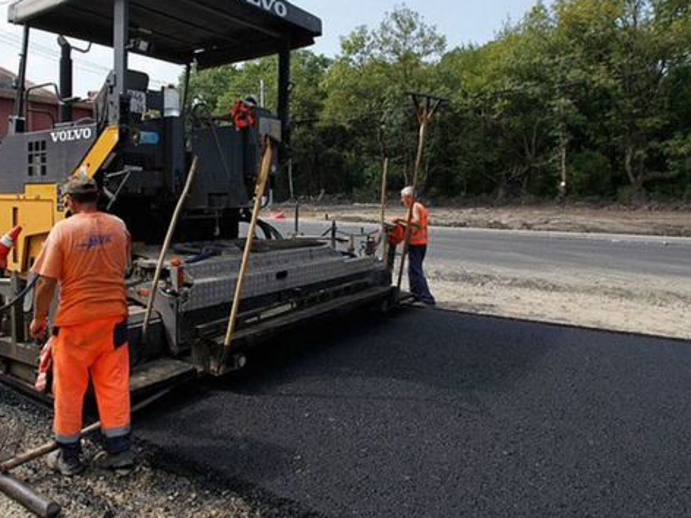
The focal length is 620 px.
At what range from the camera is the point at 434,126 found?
31508 millimetres

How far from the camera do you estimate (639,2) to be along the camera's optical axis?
26.8 meters

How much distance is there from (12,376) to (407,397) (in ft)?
7.82

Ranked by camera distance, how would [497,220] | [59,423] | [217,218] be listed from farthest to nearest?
[497,220] > [217,218] > [59,423]

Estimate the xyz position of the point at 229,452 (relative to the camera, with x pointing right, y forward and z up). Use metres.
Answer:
(-0.58, 3.04, -0.96)

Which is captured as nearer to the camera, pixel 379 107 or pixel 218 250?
pixel 218 250

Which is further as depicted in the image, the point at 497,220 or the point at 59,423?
the point at 497,220

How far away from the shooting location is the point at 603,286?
872cm

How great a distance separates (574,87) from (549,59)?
6.58 ft

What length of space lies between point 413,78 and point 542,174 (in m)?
8.54

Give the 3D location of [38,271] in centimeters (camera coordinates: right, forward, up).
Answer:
(-140, 278, -6)

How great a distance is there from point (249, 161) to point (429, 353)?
6.88 feet

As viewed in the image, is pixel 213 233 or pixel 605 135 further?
pixel 605 135

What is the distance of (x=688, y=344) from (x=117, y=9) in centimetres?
490

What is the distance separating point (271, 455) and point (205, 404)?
0.78 meters

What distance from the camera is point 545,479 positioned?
111 inches

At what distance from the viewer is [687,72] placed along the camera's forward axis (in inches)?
1048

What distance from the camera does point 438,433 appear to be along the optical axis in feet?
10.8

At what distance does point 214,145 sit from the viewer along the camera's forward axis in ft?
15.7

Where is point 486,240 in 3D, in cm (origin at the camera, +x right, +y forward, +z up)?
(344, 1539, 44)

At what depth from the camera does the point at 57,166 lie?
4164mm

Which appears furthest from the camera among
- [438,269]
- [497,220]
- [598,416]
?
[497,220]

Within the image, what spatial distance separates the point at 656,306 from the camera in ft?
24.1
